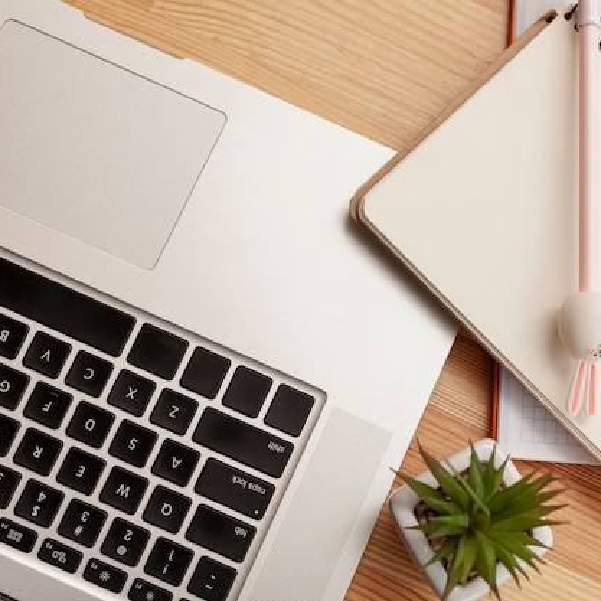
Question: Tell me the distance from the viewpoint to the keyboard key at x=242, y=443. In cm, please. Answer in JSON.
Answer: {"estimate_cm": 49.2}

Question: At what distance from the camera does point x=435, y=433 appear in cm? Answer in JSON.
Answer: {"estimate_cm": 52.8}

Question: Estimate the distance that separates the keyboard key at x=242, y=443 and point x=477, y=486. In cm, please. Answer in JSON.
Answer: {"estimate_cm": 10.0}

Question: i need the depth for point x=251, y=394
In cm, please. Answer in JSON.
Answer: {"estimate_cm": 49.5}

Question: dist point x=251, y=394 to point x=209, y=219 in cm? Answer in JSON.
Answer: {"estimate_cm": 7.5}

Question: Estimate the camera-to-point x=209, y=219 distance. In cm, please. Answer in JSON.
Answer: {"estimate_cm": 50.7}

